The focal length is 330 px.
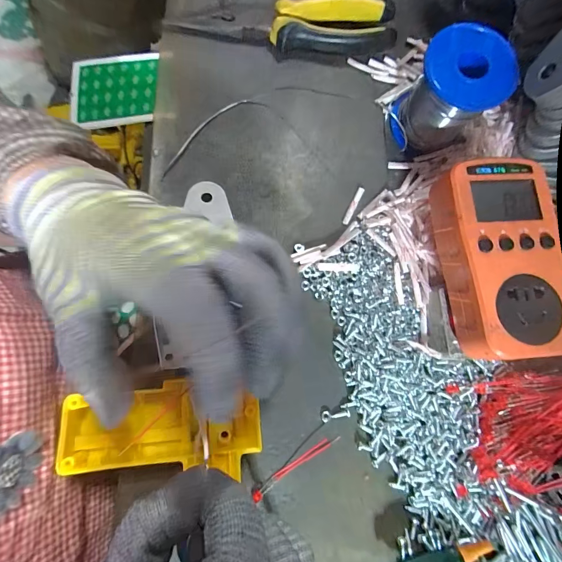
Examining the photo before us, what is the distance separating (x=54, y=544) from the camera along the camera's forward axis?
186mm

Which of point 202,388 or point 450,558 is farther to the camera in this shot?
point 450,558

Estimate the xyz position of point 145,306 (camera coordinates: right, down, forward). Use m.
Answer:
(-0.053, 0.010, 0.127)

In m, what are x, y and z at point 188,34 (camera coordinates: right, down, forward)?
(-0.076, -0.202, 0.266)

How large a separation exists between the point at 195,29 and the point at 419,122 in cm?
19.4

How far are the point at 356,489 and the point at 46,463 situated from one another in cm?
19.5

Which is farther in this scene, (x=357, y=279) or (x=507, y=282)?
(x=357, y=279)

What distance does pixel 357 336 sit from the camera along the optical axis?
0.240 meters

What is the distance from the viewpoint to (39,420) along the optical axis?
18.0 cm

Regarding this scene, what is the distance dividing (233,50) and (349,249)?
191 mm

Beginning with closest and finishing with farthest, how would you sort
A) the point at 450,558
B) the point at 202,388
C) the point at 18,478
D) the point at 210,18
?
the point at 202,388, the point at 18,478, the point at 450,558, the point at 210,18

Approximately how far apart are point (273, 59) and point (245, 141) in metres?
0.076

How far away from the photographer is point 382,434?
0.230m

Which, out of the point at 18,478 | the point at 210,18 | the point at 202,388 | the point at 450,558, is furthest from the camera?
the point at 210,18

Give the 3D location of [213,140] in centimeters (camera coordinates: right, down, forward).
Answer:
(-5.3, -11.0, 25.6)

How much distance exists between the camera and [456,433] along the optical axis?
0.231m

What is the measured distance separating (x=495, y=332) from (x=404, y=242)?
87 millimetres

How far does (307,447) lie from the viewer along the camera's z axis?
8.92 inches

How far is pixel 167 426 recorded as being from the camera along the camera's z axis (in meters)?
0.209

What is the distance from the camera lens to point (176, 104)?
0.848 ft

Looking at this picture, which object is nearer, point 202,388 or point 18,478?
point 202,388

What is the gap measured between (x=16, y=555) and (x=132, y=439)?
0.226 feet

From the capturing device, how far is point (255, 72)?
0.265m
